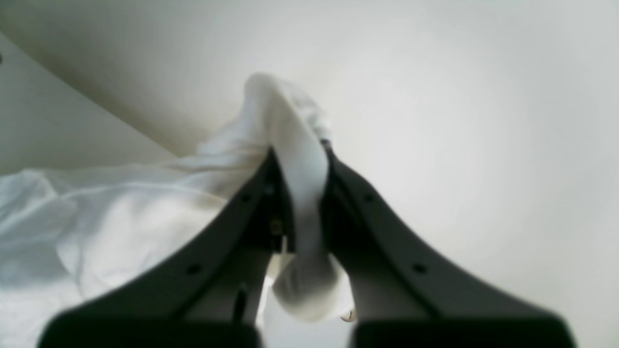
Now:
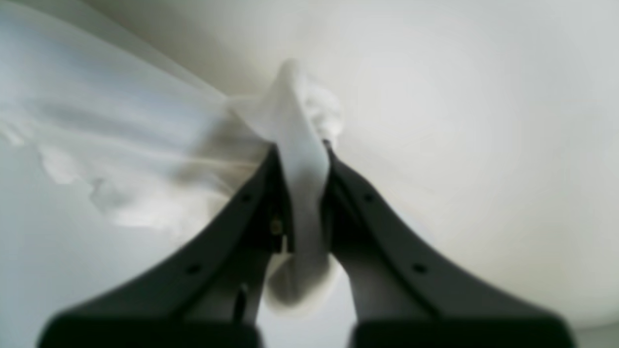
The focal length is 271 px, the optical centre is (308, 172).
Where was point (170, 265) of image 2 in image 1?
on the gripper
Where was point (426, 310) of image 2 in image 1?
on the gripper
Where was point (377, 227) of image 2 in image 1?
on the gripper
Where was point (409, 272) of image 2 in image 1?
on the gripper
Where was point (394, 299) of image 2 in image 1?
on the gripper
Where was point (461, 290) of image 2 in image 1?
on the gripper
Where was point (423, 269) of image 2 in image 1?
on the gripper
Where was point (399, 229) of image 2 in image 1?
on the gripper
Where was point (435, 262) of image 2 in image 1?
on the gripper
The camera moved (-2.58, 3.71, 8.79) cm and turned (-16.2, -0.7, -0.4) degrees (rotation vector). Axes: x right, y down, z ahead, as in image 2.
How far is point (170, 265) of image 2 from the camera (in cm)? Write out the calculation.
In image 1: it moves with the camera, so can't triangulate
Depth by eye ≈ 5.9 cm
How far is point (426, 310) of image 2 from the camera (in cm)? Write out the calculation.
In image 1: it moves with the camera, so can't triangulate
Depth by eye ≈ 4.9 cm
